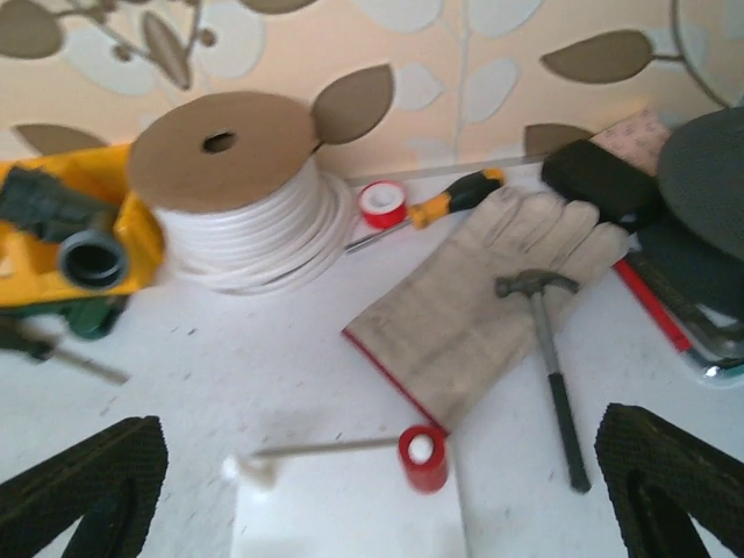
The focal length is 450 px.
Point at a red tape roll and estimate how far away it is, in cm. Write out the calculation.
Location: (422, 444)
Endpoints: (402, 461), (446, 457)
Size in pixels = sqrt((446 - 402)^2 + (461 - 457)^2) = 44 px
True size ≈ 2.7 cm
Distance from the camera = focal length * true size / size in pixels = 450 * 2.7 / 44 = 27.6 cm
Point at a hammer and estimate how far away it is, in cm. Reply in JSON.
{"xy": [530, 281], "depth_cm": 36.7}
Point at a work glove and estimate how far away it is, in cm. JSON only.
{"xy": [440, 334], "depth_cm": 37.6}
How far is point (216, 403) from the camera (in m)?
0.39
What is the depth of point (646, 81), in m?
0.46
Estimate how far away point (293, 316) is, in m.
0.43
